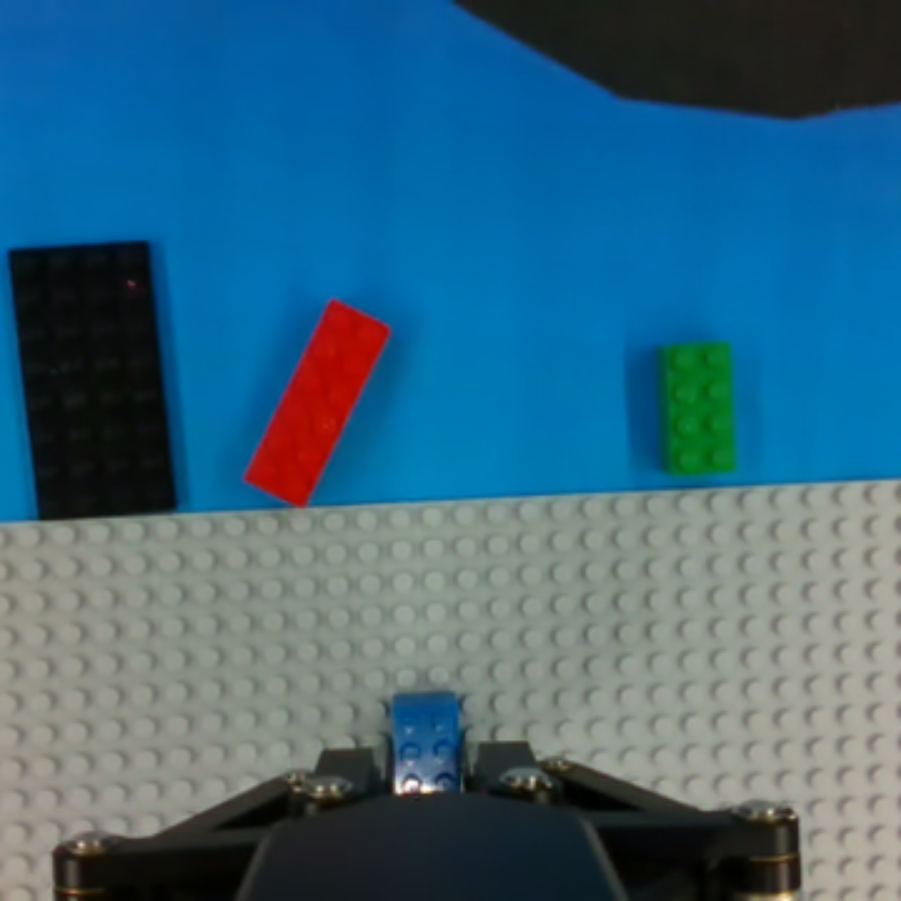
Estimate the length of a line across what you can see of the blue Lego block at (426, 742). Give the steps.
Actual size ≈ 1.6 cm
Opposite edges: (395, 743), (462, 741)
Size in pixels = √((462 − 395)² + (743 − 741)²) = 67 px
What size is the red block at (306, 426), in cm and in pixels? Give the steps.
Actual size ≈ 4.8 cm
Opposite edges: (272, 494), (363, 313)
Size in pixels = √((363 − 272)² + (494 − 313)²) = 203 px
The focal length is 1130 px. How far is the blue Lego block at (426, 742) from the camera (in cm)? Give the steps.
Depth = focal length × actual size ÷ size in pixels = 1130 × 1.6 ÷ 67 = 27.0 cm
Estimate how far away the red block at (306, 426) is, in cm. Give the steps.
Depth = focal length × actual size ÷ size in pixels = 1130 × 4.8 ÷ 203 = 26.7 cm
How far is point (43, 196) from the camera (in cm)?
26.6
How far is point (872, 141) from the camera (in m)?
0.28
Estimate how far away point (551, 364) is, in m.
0.28
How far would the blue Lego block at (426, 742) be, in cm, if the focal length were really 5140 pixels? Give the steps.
Depth = focal length × actual size ÷ size in pixels = 5140 × 1.6 ÷ 67 = 122.7 cm
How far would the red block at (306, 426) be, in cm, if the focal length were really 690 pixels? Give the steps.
Depth = focal length × actual size ÷ size in pixels = 690 × 4.8 ÷ 203 = 16.3 cm
